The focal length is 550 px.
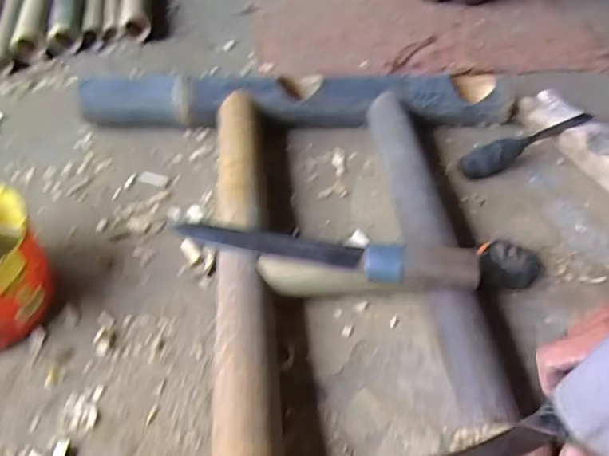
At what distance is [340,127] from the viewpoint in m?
0.788

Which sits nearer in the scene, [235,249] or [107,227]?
[235,249]

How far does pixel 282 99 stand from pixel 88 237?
31.5 cm

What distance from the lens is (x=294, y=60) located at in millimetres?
920

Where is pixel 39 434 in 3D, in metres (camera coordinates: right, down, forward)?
(-0.235, 0.183, 0.492)

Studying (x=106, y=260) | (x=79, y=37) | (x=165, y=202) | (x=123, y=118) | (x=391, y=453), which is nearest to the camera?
(x=391, y=453)

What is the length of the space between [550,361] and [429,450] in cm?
18.8

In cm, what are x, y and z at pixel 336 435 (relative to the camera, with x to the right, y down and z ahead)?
(3.0, 19.3, 51.2)

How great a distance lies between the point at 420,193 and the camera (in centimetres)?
61.5

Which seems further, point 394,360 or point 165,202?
point 165,202

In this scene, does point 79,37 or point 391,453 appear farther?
point 79,37

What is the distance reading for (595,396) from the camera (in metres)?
0.265

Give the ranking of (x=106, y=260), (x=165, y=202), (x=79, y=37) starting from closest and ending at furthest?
(x=106, y=260) < (x=165, y=202) < (x=79, y=37)

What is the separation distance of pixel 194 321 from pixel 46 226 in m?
0.244

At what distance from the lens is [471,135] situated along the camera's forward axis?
790 millimetres

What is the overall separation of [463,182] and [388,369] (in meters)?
0.288

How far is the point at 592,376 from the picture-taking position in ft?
0.867

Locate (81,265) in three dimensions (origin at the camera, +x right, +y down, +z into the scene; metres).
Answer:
(-0.247, 0.041, 0.614)

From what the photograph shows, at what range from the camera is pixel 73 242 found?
650mm

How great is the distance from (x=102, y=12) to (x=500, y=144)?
2.478ft

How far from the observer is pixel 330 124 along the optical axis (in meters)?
0.787

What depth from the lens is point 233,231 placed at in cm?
59.1

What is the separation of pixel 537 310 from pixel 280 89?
436 mm
